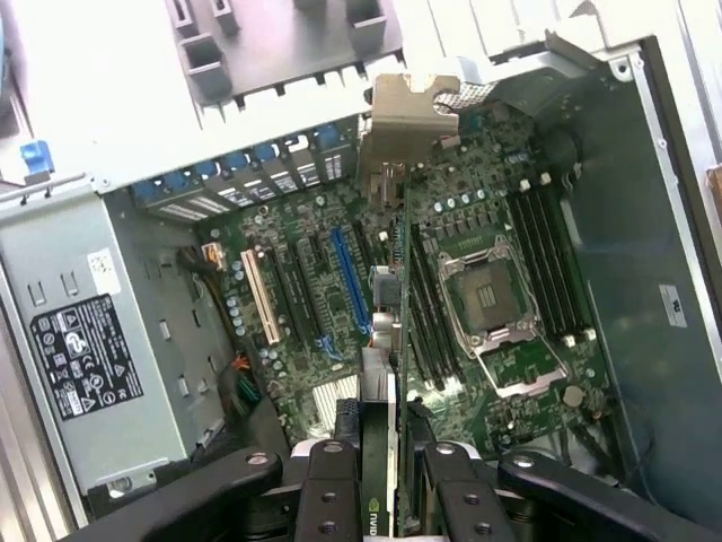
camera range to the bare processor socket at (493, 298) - 41.1 cm
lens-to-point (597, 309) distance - 40.8 cm
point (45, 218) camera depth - 25.7 cm
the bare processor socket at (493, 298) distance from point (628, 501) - 33.6 cm
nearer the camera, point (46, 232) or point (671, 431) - Point (46, 232)
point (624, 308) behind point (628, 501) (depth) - 27.9 cm
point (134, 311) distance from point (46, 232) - 6.9 cm
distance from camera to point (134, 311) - 26.0 cm
